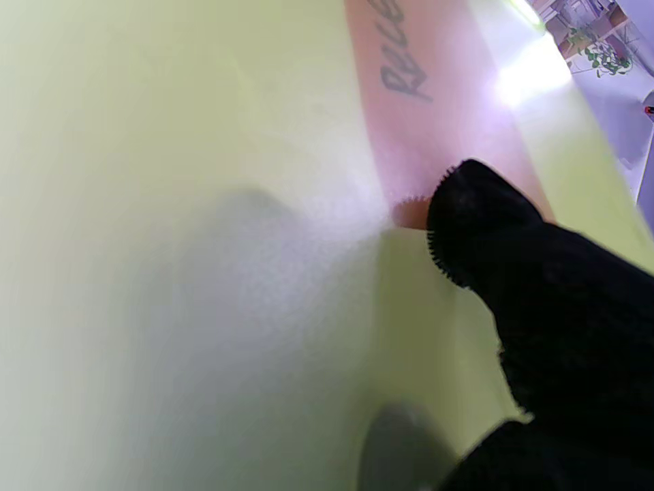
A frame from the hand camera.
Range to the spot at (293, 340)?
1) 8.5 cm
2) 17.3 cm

1

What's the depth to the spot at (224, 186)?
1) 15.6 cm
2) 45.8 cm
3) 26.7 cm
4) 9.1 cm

4

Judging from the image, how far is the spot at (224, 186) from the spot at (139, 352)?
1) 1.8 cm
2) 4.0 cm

2

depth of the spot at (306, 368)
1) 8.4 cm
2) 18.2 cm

1

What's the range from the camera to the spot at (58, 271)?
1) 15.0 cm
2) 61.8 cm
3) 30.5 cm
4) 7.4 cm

4

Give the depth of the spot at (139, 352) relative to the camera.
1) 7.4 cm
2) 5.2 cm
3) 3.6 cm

1

